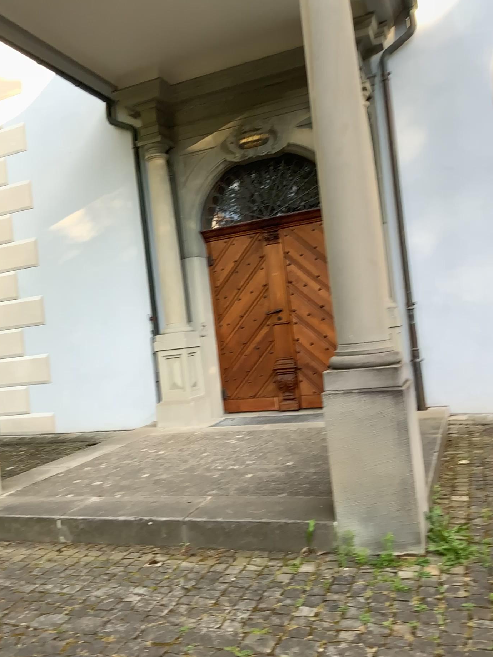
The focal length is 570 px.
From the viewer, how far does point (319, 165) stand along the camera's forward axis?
303cm

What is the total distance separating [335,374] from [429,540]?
95 centimetres

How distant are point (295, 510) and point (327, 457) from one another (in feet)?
1.33

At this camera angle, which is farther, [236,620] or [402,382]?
[402,382]

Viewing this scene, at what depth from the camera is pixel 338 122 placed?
117 inches

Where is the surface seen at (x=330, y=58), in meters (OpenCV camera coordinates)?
(0.44, -1.41, 2.96)

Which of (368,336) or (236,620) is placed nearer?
(236,620)

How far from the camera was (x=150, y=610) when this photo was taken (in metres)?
2.56

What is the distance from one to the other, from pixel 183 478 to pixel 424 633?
2.26 meters

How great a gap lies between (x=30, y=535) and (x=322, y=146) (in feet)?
9.90

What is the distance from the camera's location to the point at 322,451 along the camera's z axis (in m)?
4.43

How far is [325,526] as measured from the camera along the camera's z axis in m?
3.02

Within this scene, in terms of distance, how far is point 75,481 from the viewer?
4355mm

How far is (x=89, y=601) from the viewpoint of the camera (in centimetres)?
271

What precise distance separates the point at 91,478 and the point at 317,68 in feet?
10.8

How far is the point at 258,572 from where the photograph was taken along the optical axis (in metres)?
2.81

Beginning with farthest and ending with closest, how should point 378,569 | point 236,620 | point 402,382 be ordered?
point 402,382 > point 378,569 > point 236,620

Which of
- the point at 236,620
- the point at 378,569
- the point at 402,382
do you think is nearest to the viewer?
the point at 236,620

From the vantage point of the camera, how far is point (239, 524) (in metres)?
3.15

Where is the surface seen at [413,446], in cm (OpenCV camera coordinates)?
(82, 58, 280)

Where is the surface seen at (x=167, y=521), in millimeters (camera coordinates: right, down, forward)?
(-466, 1132, 3357)

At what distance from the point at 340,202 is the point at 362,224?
158 millimetres
